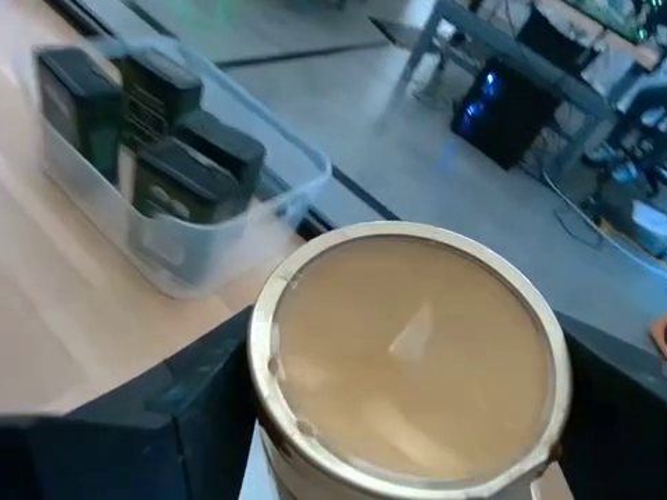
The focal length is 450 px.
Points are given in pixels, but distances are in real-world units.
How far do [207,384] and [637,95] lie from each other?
363.9 centimetres

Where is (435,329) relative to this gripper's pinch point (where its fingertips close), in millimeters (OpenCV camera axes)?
(6, -2, -17)

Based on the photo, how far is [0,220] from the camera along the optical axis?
30.7 centimetres

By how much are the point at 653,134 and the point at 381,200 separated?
7.449 feet

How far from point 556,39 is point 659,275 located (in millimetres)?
1580

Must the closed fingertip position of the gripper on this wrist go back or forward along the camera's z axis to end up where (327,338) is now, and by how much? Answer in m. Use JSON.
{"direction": "back", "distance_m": 0.021}

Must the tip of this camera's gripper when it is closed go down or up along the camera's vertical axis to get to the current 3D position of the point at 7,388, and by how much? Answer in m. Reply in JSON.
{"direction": "down", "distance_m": 0.054}

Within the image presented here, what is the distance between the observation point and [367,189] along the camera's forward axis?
210.0 cm

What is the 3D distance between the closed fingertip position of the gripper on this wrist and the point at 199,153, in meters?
0.220

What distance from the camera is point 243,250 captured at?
1.030 ft

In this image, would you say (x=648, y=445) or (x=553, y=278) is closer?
(x=648, y=445)

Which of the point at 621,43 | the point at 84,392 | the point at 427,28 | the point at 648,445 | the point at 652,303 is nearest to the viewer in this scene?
the point at 648,445

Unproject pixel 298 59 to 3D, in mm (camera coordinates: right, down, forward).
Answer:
(-218, -1191, 2804)

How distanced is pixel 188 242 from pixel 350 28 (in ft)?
12.239

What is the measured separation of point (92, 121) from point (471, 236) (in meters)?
2.018

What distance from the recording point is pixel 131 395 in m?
0.063

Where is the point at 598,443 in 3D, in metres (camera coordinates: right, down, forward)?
(0.046, 0.033, 0.075)

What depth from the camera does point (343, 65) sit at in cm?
298.4

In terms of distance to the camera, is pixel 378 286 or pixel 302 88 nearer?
pixel 378 286

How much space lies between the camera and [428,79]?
3377 mm

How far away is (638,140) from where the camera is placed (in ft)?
10.020

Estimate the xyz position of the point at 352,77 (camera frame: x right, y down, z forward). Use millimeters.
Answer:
(125, -1127, 2917)

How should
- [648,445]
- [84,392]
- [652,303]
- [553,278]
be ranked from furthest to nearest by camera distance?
[652,303] → [553,278] → [84,392] → [648,445]

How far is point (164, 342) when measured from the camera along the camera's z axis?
289mm

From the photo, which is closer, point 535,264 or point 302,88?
point 535,264

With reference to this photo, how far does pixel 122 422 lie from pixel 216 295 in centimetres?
28.1

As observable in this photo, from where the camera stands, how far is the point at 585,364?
7.7 cm
